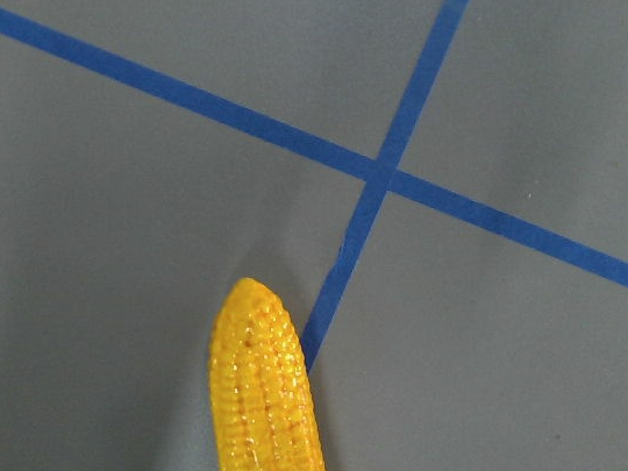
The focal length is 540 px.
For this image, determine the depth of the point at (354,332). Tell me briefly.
The point at (354,332) sits 237 mm from the camera.
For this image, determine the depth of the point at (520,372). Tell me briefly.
The point at (520,372) sits 244 mm from the camera.
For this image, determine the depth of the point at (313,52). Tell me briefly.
The point at (313,52) sits 220 mm from the camera.
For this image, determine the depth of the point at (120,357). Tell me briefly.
The point at (120,357) sits 233 mm from the camera.
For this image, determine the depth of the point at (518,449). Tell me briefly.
The point at (518,449) sits 248 mm from the camera.
